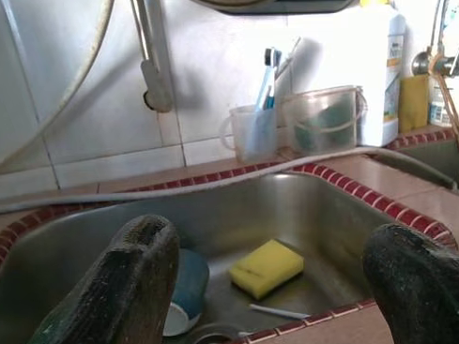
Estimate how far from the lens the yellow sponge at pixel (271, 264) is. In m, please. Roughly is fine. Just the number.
0.54

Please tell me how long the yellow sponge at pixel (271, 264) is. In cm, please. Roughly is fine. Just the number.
9

